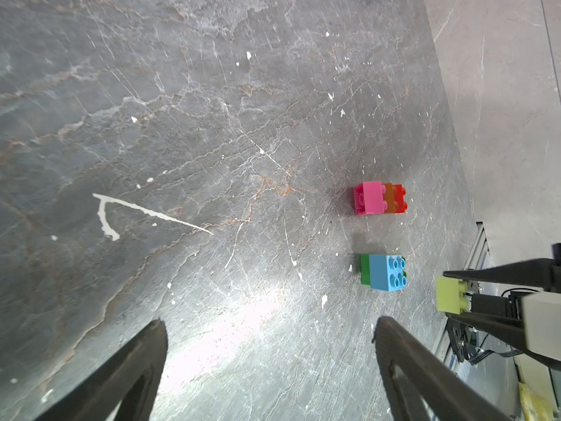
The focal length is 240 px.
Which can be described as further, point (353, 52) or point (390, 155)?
point (390, 155)

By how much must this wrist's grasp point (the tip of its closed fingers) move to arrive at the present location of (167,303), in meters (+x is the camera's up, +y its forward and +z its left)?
(-0.004, 0.041, 0.063)

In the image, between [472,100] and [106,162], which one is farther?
[472,100]

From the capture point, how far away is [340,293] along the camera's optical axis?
0.244 meters

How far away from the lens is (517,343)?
202mm

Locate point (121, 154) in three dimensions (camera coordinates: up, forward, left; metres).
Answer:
(0.029, 0.128, 0.089)

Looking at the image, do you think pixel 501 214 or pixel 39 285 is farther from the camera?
pixel 501 214

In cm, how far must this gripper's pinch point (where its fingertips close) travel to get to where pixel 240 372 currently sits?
9.1

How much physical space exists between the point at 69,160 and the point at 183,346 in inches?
4.48

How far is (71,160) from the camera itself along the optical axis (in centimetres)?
11.3

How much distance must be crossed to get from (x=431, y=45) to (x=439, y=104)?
14.0cm

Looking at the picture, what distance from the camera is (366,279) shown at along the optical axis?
260mm

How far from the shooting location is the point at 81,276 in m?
0.113

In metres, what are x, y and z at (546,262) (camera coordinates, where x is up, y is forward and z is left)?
(-0.040, 0.203, -0.218)

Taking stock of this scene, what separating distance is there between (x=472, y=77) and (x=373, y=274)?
651mm

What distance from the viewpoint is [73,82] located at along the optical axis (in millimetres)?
116

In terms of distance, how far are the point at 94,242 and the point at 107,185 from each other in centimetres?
2.8

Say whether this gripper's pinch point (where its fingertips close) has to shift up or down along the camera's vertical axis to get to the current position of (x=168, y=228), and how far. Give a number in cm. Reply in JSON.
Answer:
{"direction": "up", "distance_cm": 3.7}

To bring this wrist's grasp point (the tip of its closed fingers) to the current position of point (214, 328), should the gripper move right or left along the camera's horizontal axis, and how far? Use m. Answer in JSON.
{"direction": "left", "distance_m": 0.040}

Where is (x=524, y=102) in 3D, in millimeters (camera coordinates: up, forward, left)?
(240, 571, -578)

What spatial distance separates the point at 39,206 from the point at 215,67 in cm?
13.5

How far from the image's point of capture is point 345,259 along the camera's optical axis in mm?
255

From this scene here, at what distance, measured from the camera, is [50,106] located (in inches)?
4.30

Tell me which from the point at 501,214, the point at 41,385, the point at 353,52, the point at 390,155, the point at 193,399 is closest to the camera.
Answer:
the point at 41,385

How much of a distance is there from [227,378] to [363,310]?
0.167 meters

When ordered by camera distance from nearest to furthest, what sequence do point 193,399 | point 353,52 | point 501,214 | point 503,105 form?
point 193,399 < point 353,52 < point 503,105 < point 501,214

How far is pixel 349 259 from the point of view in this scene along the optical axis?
0.260m
